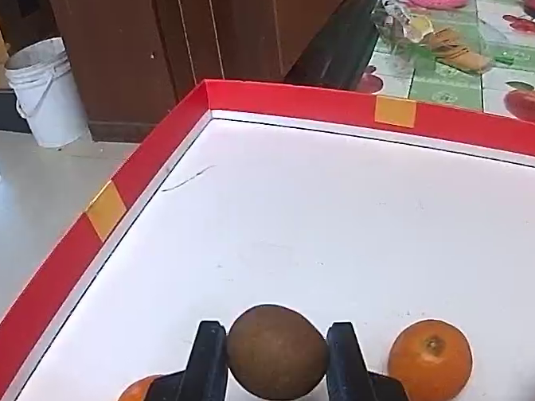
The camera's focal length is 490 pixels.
the brown kiwi breadth: 24 mm
